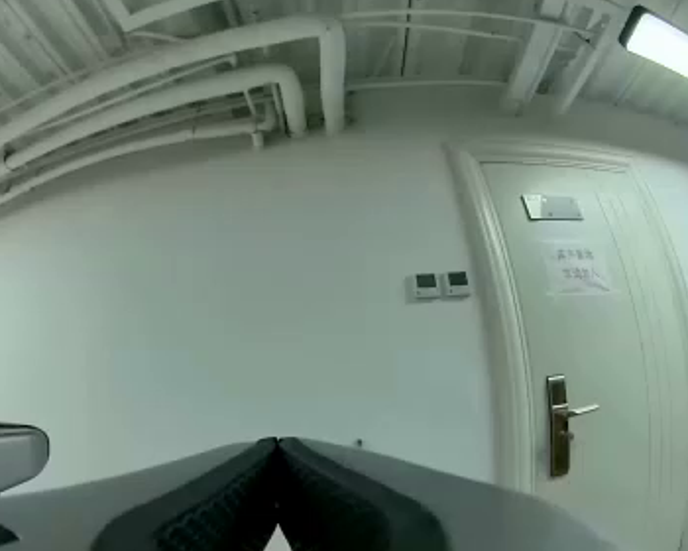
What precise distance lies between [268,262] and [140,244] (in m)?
0.621

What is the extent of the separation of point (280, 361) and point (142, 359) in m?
0.553

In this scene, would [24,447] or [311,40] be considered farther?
[311,40]

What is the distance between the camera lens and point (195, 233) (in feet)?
3.758

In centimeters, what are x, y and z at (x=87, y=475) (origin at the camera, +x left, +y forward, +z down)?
(96.3, 74.6, 80.0)

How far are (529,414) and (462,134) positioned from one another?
3.979 feet

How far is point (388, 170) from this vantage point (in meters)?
1.271

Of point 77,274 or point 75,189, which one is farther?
point 75,189

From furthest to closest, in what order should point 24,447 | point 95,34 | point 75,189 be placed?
point 75,189
point 95,34
point 24,447

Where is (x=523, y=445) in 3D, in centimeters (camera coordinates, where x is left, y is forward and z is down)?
(-62.3, 87.5, 54.8)

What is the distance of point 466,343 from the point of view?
1003 millimetres

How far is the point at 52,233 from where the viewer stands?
3.760 ft

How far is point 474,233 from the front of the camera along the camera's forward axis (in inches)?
45.24

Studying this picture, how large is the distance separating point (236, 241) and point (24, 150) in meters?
1.350

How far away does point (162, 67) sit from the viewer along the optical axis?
856 mm

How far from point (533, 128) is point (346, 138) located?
0.998m

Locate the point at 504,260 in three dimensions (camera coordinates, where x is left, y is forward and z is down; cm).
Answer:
(-61.4, 111.7, -5.8)

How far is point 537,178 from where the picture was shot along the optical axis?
1.290 metres

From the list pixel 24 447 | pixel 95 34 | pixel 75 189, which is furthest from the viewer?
pixel 75 189

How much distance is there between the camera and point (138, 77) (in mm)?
860

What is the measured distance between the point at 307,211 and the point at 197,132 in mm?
636

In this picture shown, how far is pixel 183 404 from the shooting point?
2.930ft
